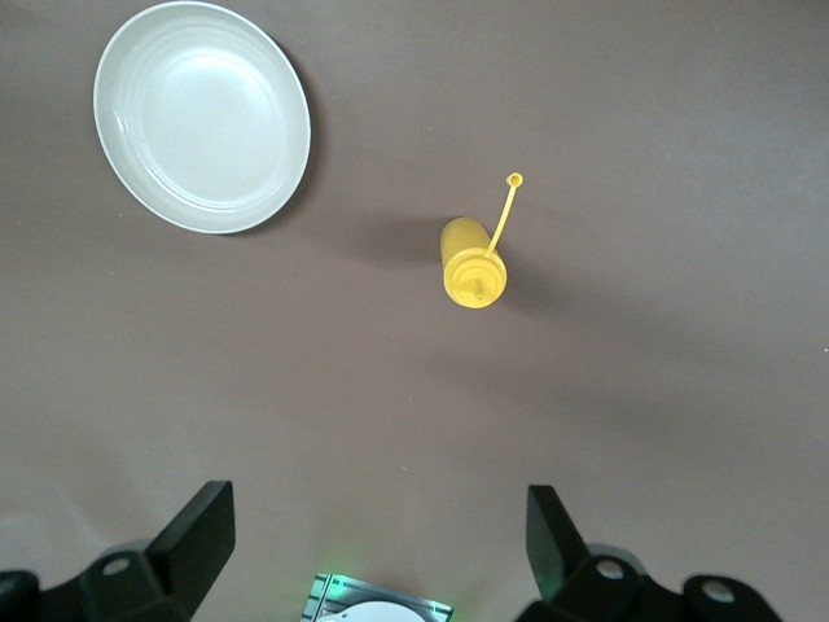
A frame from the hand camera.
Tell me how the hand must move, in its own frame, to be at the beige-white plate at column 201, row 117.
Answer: 7.5 in to the left, 8.2 in up and 13.2 in forward
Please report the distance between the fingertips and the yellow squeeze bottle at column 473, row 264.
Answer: 9.1 in
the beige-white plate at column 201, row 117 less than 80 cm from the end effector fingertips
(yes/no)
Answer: yes
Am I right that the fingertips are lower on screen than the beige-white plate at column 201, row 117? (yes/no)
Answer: yes
